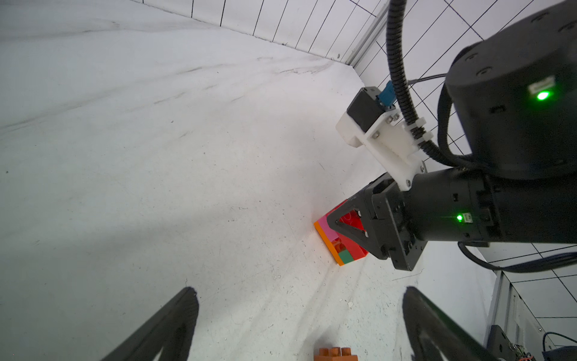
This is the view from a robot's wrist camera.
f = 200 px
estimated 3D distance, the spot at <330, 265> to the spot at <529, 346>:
50.4 centimetres.
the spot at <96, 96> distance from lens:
21.7 centimetres.
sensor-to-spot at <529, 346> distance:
41.3 centimetres.
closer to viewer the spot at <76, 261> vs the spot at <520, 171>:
The spot at <520, 171>.
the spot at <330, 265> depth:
26.6 centimetres.
